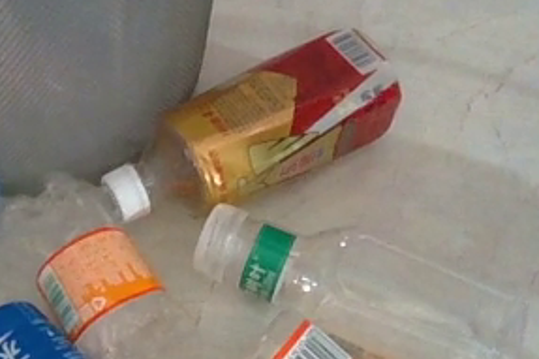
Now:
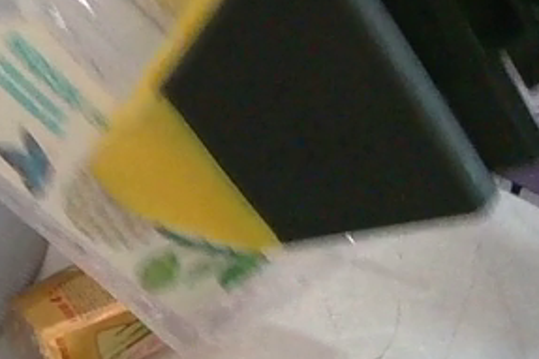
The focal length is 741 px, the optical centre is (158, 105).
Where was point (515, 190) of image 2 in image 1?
out of view
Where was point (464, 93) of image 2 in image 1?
moved
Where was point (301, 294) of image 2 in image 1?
[466, 114]
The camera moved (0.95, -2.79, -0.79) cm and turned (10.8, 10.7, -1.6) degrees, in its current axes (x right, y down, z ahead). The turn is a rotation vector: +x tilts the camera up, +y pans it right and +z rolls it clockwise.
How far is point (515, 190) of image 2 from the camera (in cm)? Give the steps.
Match in image 1: out of view, so can't triangulate
Depth ≈ 69.8 cm
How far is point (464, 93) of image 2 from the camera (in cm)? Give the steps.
Match in image 1: it moved, so can't triangulate
Depth ≈ 11.1 cm
